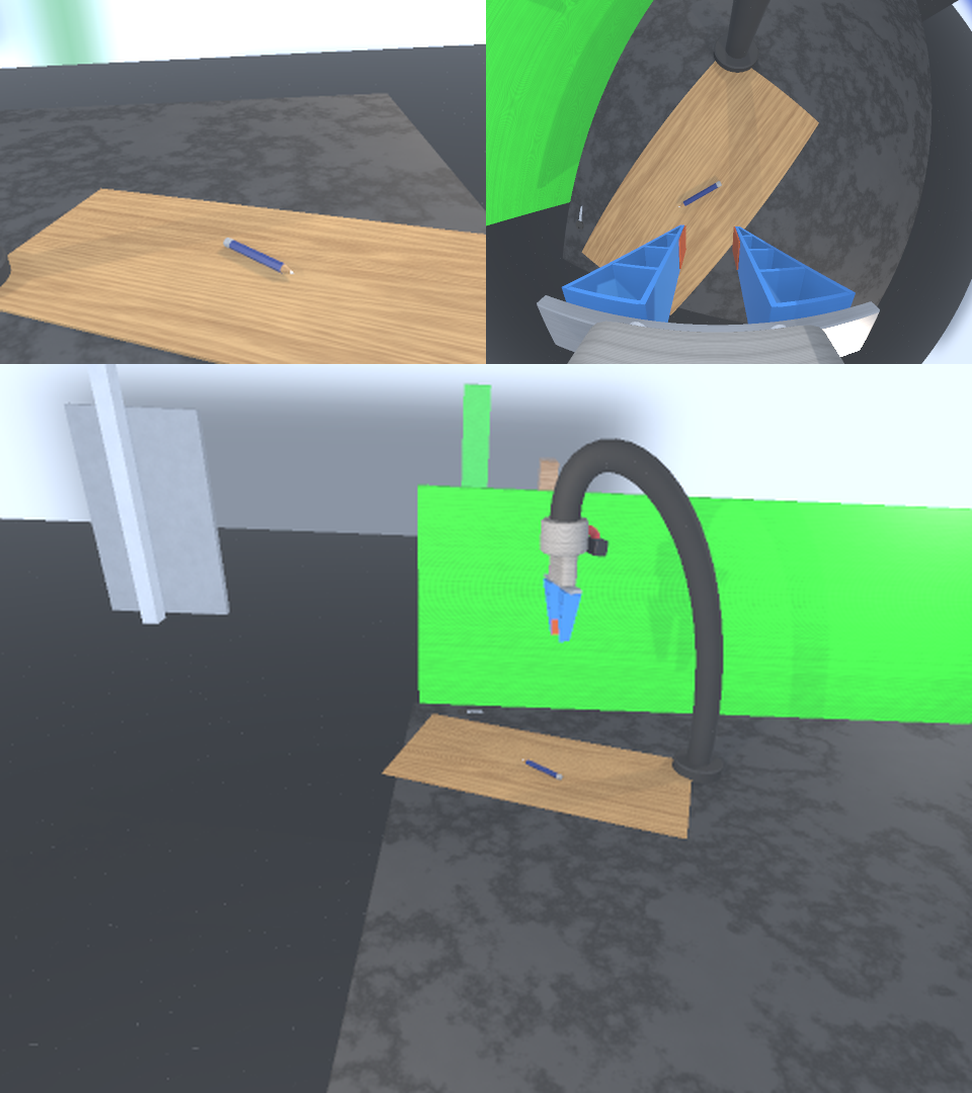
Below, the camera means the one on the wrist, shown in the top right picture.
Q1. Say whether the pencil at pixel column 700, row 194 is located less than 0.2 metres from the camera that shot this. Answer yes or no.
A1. No.

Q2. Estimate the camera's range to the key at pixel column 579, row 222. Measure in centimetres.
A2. 36.6 centimetres.

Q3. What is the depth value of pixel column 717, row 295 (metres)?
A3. 0.412 metres.

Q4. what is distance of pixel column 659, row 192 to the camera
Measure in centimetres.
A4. 38.3 centimetres.

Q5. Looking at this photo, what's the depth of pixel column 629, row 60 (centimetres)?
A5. 36.0 centimetres.

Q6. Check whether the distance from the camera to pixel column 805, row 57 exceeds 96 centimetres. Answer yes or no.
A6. No.

